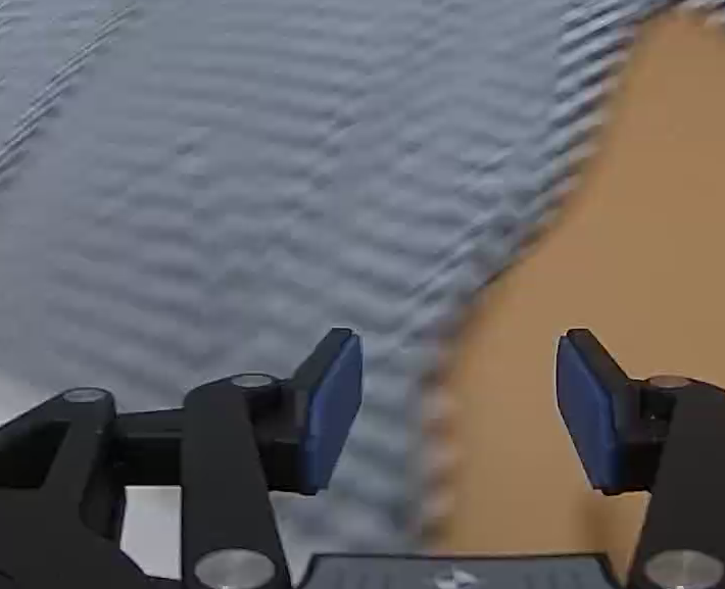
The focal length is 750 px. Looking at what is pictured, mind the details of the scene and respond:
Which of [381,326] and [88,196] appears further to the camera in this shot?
[88,196]

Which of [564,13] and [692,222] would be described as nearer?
[692,222]

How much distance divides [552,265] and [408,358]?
0.181 ft

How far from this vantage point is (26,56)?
0.344m

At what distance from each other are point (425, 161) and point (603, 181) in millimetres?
62

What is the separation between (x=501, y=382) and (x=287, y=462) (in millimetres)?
135

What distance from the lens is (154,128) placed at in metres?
0.294

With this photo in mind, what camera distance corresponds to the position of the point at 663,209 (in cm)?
23.7

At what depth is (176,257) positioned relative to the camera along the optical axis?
25.9 cm

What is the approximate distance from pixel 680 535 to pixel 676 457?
15 mm

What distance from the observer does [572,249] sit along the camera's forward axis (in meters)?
0.236

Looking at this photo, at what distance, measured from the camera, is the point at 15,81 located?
1.103 feet

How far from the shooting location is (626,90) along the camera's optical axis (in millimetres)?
263

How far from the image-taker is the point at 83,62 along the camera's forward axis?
1.081 ft

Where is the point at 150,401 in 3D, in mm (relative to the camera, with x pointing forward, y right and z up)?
(233, -67, -35)

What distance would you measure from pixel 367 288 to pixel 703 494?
0.574 feet

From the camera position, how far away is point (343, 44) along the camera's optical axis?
296mm

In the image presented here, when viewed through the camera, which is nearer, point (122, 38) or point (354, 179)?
point (354, 179)

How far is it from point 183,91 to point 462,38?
117 mm

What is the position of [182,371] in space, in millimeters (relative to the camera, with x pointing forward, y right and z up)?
(235, -57, -25)

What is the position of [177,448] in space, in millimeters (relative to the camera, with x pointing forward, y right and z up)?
(93, -23, -20)
